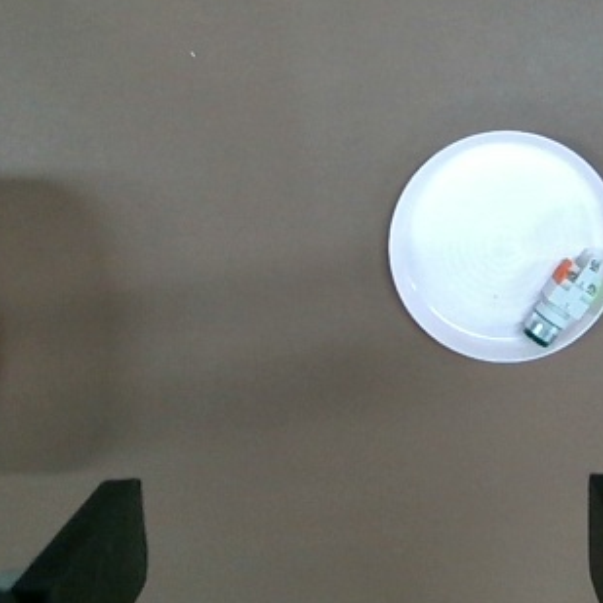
Q: Determine the physical width of the plate. Measure in cm. A rough figure will do. Number only.
A: 18
Q: Find the depth of the plate. Measure in cm. A rough figure will do. Number only.
A: 61
